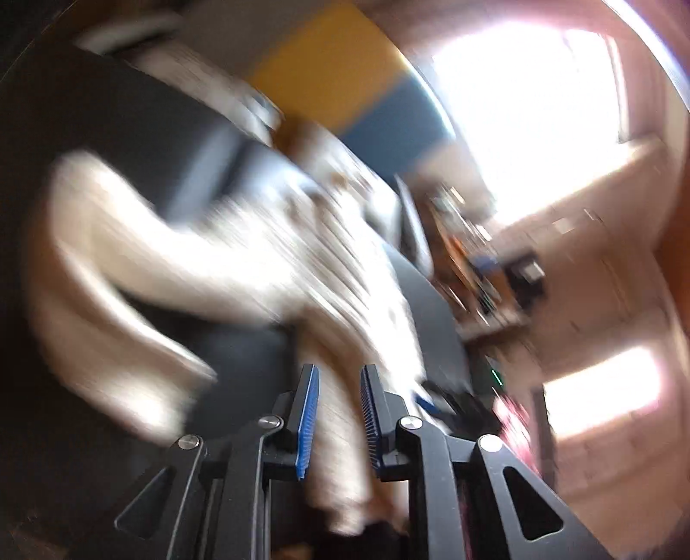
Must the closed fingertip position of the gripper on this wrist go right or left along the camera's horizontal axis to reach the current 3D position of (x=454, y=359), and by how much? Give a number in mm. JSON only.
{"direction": "right", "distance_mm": 337}

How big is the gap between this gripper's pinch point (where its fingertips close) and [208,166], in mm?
287

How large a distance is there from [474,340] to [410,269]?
8.925 ft

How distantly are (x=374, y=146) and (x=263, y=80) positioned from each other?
48.6 cm

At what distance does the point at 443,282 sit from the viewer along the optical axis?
147.2 cm

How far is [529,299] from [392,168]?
234.8cm

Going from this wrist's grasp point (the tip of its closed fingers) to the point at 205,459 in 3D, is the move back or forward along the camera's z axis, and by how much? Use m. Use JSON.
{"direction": "back", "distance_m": 0.068}

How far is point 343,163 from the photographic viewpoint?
755 millimetres

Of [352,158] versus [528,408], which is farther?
[528,408]

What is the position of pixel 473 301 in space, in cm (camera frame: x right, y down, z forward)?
(100.7, 2.2, 180.3)

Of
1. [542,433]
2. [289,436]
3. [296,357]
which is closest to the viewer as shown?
[289,436]

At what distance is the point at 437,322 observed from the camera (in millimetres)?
691

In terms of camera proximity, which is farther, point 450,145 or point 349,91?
point 450,145

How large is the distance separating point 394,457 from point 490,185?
75.72 inches

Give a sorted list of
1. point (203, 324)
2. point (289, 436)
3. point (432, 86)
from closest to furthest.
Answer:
point (289, 436) → point (203, 324) → point (432, 86)

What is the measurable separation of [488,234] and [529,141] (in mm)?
737

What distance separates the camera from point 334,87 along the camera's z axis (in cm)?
66.1

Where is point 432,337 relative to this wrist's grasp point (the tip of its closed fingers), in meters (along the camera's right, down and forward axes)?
(0.233, 0.063, 0.496)

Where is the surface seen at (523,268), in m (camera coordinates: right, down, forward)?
(1.911, -0.317, 2.247)

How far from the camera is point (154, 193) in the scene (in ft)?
0.658

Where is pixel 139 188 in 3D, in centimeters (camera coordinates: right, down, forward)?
(-19.5, -10.9, 18.8)

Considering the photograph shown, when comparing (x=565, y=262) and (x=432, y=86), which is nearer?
(x=432, y=86)

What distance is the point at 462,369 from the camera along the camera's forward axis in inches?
29.07

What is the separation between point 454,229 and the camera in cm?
137.2

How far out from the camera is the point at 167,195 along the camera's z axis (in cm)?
21.4

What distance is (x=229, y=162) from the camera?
0.967 feet

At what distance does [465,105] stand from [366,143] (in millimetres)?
693
